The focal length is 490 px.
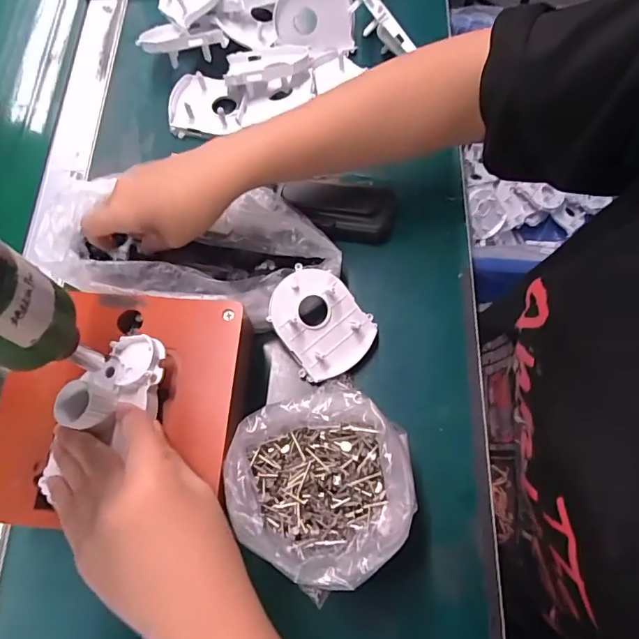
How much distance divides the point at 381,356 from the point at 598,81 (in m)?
0.227

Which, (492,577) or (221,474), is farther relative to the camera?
(492,577)

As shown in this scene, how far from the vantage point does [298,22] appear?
1.561ft

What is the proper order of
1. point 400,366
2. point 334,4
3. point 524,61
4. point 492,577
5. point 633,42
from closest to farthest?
point 633,42 → point 524,61 → point 492,577 → point 400,366 → point 334,4

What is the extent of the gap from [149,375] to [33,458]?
0.094 metres

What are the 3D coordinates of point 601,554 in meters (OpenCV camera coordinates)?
(0.128, 0.107, 0.221)

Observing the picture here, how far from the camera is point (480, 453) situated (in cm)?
36.1

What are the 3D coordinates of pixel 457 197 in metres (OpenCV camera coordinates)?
(0.123, -0.108, 0.434)

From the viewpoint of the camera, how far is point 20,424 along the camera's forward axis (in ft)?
1.044

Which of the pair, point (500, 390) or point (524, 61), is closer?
point (524, 61)

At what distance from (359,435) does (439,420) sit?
0.101 metres

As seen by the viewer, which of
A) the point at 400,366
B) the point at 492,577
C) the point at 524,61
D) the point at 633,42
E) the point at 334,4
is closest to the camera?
the point at 633,42

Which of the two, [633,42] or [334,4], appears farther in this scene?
[334,4]

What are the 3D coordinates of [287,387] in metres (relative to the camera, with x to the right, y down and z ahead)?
(-0.025, 0.054, 0.385)

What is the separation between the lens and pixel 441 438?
36.6cm

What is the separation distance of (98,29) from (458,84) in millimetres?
410

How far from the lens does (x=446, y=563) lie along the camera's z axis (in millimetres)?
329

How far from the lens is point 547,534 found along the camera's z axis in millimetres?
250

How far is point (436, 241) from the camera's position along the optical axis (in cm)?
42.1

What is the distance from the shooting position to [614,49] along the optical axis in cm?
25.3

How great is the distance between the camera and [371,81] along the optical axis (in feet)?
1.097

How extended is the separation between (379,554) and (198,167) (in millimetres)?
277

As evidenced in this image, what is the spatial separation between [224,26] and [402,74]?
0.240m
